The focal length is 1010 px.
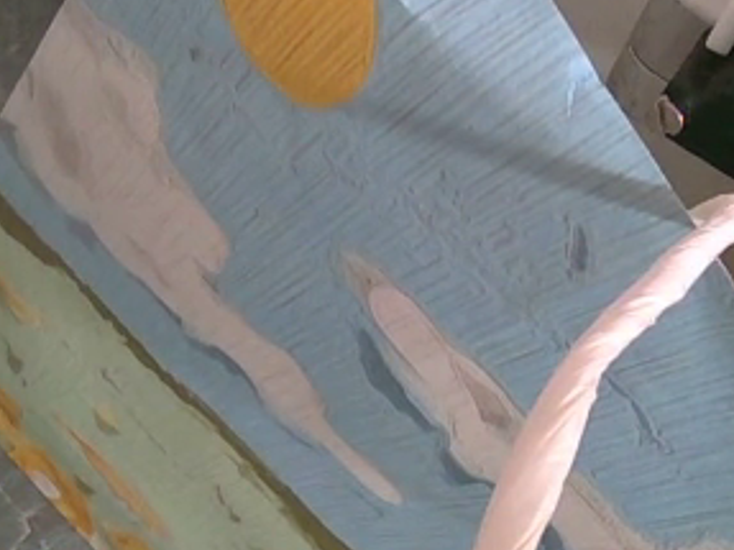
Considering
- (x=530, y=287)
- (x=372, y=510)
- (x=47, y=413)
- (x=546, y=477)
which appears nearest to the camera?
(x=546, y=477)

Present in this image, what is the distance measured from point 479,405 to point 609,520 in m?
0.02

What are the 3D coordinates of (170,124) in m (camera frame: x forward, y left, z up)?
(0.151, 0.029, 0.022)

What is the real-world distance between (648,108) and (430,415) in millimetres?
55

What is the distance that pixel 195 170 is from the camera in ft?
0.50

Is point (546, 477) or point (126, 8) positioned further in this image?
point (126, 8)

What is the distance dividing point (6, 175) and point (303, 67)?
10.3cm

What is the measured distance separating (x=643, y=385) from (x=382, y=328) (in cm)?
4.2

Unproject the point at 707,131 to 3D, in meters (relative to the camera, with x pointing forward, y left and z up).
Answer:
(0.136, -0.047, 0.020)

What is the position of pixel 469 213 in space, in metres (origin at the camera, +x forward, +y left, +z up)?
(0.120, -0.012, 0.007)

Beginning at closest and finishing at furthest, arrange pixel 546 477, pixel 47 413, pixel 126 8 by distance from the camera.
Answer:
pixel 546 477 < pixel 126 8 < pixel 47 413

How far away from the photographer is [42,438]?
11.51 inches

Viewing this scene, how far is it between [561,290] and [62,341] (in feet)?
0.50

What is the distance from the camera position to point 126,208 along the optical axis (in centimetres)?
17.7

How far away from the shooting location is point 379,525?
0.624 ft

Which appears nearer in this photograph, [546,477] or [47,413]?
[546,477]

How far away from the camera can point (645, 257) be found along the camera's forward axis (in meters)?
0.11

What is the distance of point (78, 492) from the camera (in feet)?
0.99

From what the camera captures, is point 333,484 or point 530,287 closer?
point 530,287

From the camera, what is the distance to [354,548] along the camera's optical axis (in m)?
0.20

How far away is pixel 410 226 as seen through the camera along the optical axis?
5.05 inches

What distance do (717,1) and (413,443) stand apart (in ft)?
0.26

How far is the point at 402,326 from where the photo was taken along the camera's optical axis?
0.467 ft
